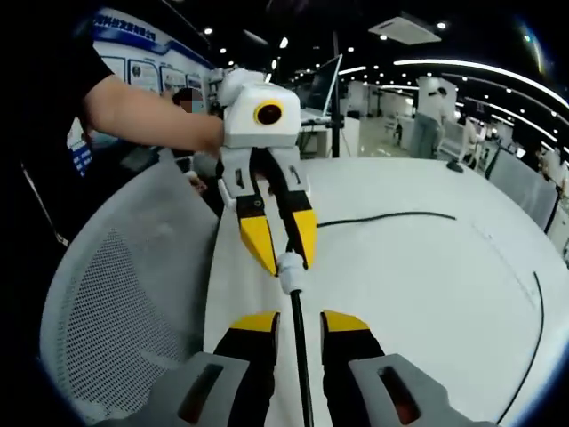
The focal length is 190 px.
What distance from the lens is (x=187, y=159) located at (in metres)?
1.236

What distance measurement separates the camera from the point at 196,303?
229 mm

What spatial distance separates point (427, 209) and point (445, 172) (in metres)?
0.439

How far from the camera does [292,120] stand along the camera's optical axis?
0.532 feet

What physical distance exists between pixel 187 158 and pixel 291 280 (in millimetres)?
1472

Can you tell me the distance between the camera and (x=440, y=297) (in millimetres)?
189

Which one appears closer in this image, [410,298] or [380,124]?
[410,298]

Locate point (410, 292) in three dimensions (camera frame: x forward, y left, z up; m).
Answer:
(0.208, -0.164, -0.099)

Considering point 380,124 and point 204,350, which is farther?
point 380,124

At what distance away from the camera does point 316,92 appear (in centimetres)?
66.5

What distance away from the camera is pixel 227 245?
0.306 metres

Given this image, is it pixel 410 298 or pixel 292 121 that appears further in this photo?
pixel 410 298

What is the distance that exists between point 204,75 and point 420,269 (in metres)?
4.756

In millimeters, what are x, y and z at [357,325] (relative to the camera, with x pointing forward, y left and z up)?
(80, -33, -53)

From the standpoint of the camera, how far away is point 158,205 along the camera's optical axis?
0.243 metres

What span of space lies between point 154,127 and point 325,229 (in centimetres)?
33.0

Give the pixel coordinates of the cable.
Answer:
[297,338]

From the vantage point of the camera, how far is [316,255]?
0.922ft
